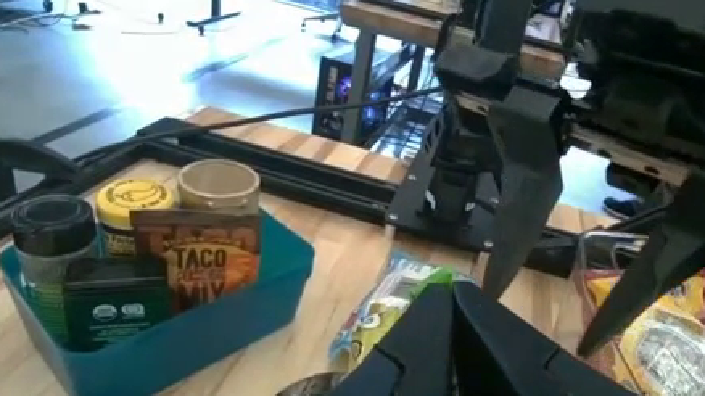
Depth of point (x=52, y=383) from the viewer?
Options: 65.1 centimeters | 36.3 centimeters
36.3 centimeters
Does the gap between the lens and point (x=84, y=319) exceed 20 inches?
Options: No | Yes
No
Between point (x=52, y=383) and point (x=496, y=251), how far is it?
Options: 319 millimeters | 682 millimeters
319 millimeters
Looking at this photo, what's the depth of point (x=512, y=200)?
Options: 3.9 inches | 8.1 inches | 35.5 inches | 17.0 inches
8.1 inches
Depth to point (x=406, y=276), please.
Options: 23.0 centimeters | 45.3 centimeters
45.3 centimeters
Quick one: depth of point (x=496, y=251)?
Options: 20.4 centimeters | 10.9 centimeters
20.4 centimeters
